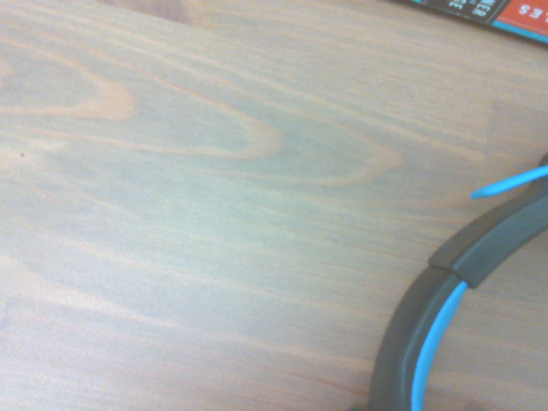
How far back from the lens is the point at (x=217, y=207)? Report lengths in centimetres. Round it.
Roughly 16 centimetres.

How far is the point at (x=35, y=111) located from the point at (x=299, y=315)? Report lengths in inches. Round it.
I get 4 inches.

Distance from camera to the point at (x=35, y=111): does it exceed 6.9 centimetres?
yes

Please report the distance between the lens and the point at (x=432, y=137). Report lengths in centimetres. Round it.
Looks like 16 centimetres.

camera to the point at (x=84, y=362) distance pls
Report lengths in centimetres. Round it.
That's 15 centimetres.

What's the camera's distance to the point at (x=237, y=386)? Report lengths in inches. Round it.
6 inches, roughly.

